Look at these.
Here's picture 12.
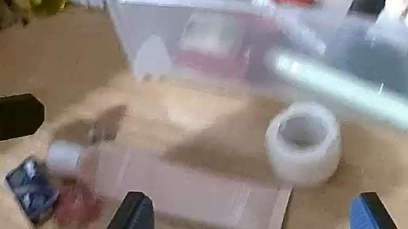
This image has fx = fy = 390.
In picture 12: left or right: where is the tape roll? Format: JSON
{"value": "right"}
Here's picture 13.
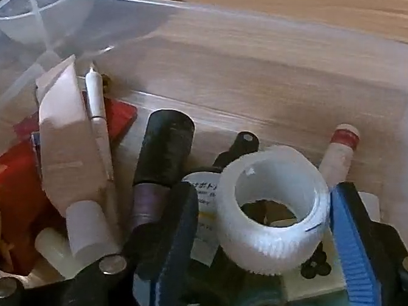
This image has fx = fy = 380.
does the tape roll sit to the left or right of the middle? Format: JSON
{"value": "right"}
